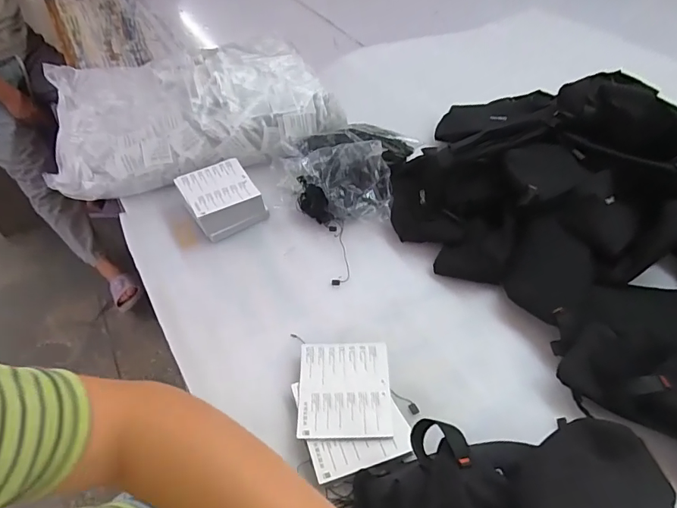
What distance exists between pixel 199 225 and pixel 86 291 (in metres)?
1.484

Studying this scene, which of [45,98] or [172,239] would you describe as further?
[45,98]

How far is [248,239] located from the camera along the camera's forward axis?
62.8 cm

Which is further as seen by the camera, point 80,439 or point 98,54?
point 98,54

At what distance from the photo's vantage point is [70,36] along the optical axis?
1.078m

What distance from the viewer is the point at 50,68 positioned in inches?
31.84

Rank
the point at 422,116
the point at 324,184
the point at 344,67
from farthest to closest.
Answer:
the point at 422,116 → the point at 344,67 → the point at 324,184

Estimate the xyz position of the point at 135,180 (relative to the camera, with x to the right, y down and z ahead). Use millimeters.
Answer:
(-294, -106, 657)

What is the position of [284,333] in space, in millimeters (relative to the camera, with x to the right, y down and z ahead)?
(-62, 92, 522)

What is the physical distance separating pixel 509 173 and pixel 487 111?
228 mm

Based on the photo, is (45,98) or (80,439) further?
(45,98)

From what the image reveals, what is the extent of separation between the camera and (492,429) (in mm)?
445

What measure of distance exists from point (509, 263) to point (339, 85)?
69.2 centimetres

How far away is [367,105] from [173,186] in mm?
652

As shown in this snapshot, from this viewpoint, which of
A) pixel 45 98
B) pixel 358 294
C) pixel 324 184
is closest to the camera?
pixel 358 294

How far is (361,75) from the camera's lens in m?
1.051

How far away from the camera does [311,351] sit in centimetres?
48.3

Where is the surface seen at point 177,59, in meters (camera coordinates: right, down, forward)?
(-0.251, -0.303, 0.708)

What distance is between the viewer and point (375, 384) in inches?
17.88

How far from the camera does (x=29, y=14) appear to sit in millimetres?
1371

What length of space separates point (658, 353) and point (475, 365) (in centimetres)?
16.9

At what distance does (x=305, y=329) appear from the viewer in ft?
1.722

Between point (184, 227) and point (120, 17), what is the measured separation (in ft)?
2.938
